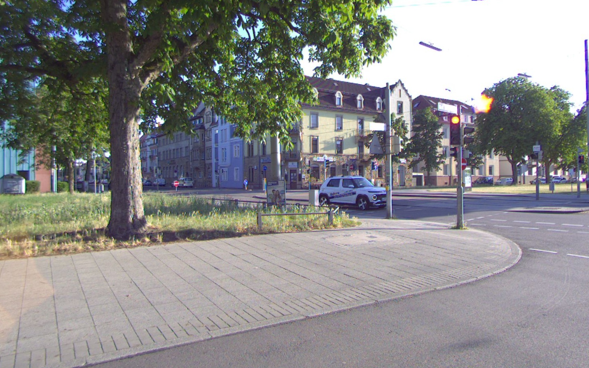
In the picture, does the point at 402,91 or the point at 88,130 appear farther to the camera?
the point at 402,91

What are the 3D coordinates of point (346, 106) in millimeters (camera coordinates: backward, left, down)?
(-59955, -8011, -11450)

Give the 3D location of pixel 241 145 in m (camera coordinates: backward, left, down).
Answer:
(-65.78, 8.94, -6.22)

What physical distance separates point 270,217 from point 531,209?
1131 centimetres

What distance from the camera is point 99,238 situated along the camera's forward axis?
23.9 feet

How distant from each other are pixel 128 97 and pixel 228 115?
498 cm

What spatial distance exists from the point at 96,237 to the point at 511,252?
25.5 feet

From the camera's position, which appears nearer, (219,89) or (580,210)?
(219,89)

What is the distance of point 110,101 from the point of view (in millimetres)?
7645

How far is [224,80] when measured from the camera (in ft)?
40.4

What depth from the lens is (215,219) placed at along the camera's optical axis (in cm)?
988

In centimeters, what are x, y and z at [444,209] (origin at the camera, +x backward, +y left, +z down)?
(-1644, -626, 100)

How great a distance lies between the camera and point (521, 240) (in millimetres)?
8782

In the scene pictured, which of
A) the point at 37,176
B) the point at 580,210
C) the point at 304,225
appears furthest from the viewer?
the point at 37,176

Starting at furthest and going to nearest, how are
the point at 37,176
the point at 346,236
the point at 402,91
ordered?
the point at 402,91
the point at 37,176
the point at 346,236

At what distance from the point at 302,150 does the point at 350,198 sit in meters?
37.0

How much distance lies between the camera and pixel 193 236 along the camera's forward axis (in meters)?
8.01

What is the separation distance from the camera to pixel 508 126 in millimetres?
57802

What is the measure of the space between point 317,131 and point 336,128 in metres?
3.70

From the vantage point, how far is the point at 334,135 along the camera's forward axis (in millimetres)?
58946

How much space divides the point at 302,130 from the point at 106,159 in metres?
48.9

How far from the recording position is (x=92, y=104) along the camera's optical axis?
13082mm

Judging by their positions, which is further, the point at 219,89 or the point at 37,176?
the point at 37,176
